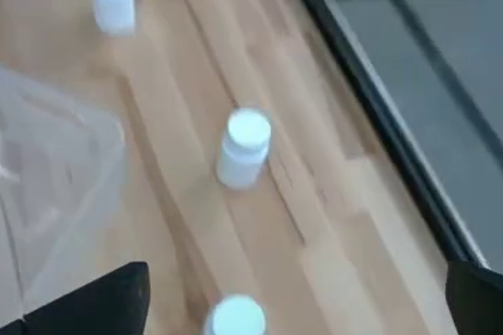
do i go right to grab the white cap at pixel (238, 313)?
no

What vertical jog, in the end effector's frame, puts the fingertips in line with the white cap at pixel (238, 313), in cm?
down by 11.2 centimeters

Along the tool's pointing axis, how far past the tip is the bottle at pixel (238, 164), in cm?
around 27.1 centimeters

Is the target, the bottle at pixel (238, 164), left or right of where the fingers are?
left

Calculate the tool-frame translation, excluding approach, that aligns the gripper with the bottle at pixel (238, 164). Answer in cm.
left by 3.7 centimeters; down by 4.1 centimeters

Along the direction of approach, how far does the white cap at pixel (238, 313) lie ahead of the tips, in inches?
around 6.2 inches

